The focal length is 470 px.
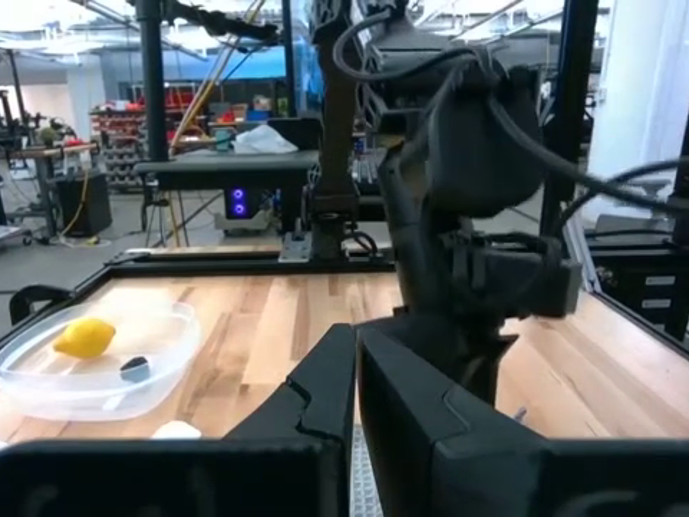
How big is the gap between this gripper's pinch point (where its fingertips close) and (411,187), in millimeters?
200

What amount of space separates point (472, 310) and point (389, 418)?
211 mm

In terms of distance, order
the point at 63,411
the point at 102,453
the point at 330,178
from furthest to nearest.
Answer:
the point at 330,178 > the point at 63,411 > the point at 102,453

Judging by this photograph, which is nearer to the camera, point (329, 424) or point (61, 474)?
point (61, 474)

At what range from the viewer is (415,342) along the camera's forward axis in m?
0.27

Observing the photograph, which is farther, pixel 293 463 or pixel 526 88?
pixel 526 88

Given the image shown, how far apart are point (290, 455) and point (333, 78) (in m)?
0.60

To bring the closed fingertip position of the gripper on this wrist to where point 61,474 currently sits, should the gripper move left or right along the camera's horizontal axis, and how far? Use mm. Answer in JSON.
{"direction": "left", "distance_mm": 24}

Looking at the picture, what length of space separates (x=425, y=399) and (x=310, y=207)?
0.71 metres

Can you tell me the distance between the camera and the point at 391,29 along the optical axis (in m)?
0.29

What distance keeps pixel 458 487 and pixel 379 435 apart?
1.31 inches

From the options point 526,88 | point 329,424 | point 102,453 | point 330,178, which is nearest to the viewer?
point 102,453

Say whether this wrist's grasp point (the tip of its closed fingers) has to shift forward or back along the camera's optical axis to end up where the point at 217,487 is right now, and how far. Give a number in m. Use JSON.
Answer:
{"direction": "back", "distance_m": 0.075}

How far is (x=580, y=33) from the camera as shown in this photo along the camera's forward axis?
66.0 centimetres

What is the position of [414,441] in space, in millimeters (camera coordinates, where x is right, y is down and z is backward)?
(9, 25, -64)

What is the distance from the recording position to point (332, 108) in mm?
624

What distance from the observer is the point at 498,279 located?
0.879 ft

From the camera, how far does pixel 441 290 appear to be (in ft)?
0.92

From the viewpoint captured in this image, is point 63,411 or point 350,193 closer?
point 63,411

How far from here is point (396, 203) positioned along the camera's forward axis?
0.998 ft

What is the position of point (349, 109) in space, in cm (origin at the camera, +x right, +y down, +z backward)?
(0.6, -20.1, -63.2)

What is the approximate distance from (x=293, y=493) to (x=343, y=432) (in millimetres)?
26

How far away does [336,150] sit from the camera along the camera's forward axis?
0.69m

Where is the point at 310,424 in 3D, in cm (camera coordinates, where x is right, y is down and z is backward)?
(-0.5, 2.2, -6.1)

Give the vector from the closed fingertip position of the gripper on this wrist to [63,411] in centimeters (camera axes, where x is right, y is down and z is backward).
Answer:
(-26.6, 12.4, -30.6)

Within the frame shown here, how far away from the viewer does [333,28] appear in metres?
0.53

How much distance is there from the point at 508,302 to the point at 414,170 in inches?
3.77
